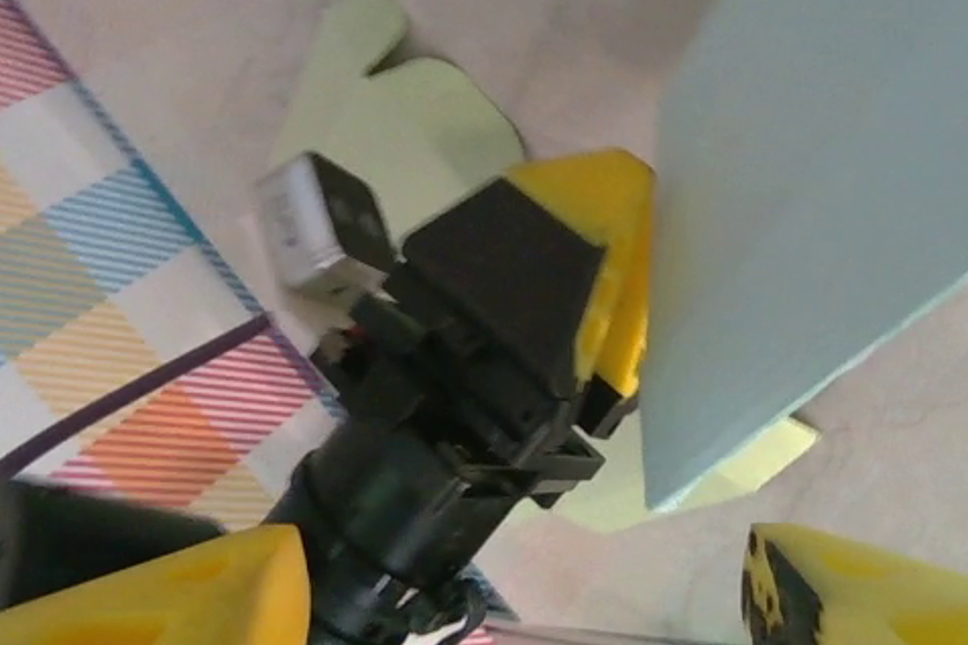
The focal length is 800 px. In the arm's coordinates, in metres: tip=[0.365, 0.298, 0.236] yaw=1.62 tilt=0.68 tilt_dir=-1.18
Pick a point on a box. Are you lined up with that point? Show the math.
Box: pixel (926, 39)
Spot straight below the gripper: (800, 222)
Gap right in the picture ≈ 0.010 m
Gap up in the picture ≈ 0.035 m
Picture right, in the arm's axes = (cos(yaw), sin(yaw)) = (cos(1.62), sin(1.62)) = (-0.049, 0.999)
Picture up, in the arm's axes = (-sin(yaw), cos(yaw)) = (-0.999, -0.049)
Move = gap right × picture right + gap up × picture up = 0.010 × (-0.049, 0.999) + 0.035 × (-0.999, -0.049) = (-0.035, 0.008) m
Goal = tip + move = (0.365, 0.298) + (-0.035, 0.008) = (0.330, 0.306) m
Distance to move = √((-0.035)² + 0.008²) = 0.036 m
Lined up (within 0.02 m)? 0.036 ≥ 0.02, so no
